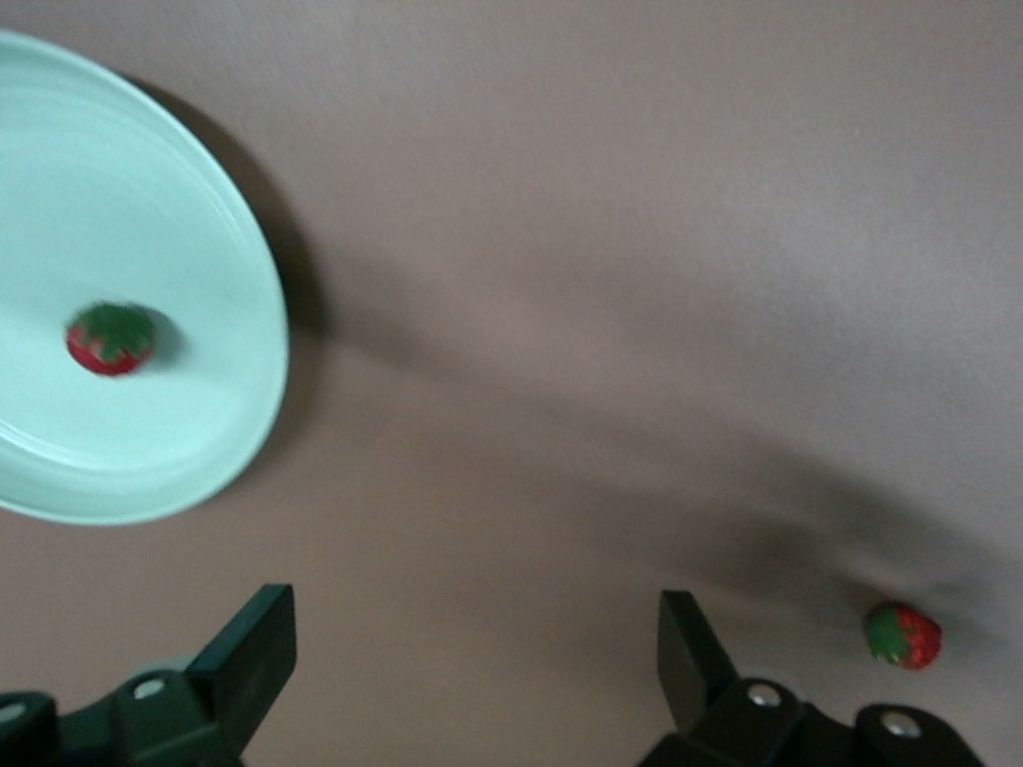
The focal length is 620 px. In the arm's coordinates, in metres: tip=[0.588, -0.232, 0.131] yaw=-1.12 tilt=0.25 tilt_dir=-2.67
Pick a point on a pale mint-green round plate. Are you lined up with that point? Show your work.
Pale mint-green round plate: at (119, 211)
Going straight down, the gripper lands at: (491, 426)
Gap right in the picture ≈ -0.150 m
Gap up in the picture ≈ 0.103 m
Picture right, in the arm's axes = (cos(yaw), sin(yaw)) = (cos(-1.12), sin(-1.12)) = (0.436, -0.900)
Picture up, in the arm's axes = (-sin(yaw), cos(yaw)) = (0.900, 0.436)
Move = gap right * picture right + gap up * picture up = -0.150 * (0.436, -0.900) + 0.103 * (0.900, 0.436) = (0.027, 0.180) m
New position = tip + move = (0.588, -0.232) + (0.027, 0.180) = (0.615, -0.052) m
Length of the move = sqrt(0.027^2 + 0.180^2) = 0.182 m
Lined up (within 0.02 m)? 0.182 >= 0.02, so no
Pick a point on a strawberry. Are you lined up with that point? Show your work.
Strawberry: at (107, 336)
Going straight down, the gripper lands at: (491, 426)
Gap right in the picture ≈ -0.151 m
Gap up in the picture ≈ 0.056 m
Picture right, in the arm's axes = (cos(yaw), sin(yaw)) = (cos(-1.12), sin(-1.12)) = (0.436, -0.900)
Picture up, in the arm's axes = (-sin(yaw), cos(yaw)) = (0.900, 0.436)
Move = gap right * picture right + gap up * picture up = -0.151 * (0.436, -0.900) + 0.056 * (0.900, 0.436) = (-0.015, 0.160) m
New position = tip + move = (0.588, -0.232) + (-0.015, 0.160) = (0.573, -0.072) m
Length of the move = sqrt((-0.015)^2 + 0.160^2) = 0.161 m
Lined up (within 0.02 m)? 0.161 >= 0.02, so no
